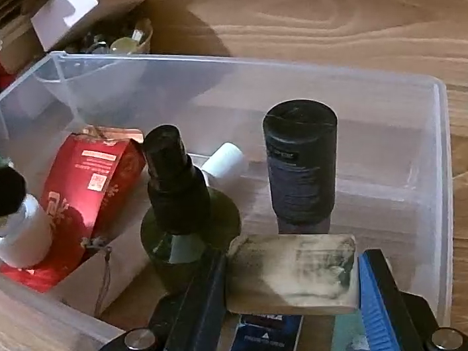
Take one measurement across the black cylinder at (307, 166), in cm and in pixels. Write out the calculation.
Real size ~ 2.4 cm
Opposite edges: (268, 166), (335, 166)
Size in the image = 335 - 268 = 67 px
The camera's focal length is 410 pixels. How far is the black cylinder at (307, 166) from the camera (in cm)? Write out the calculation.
Depth = focal length * real size / size in the image = 410 * 2.4 / 67 = 14.7 cm
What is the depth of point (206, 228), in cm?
15.2
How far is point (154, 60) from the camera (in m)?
0.227
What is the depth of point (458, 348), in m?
0.072
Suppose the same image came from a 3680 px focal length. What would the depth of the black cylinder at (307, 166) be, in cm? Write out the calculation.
Depth = focal length * real size / size in the image = 3680 * 2.4 / 67 = 131.8 cm
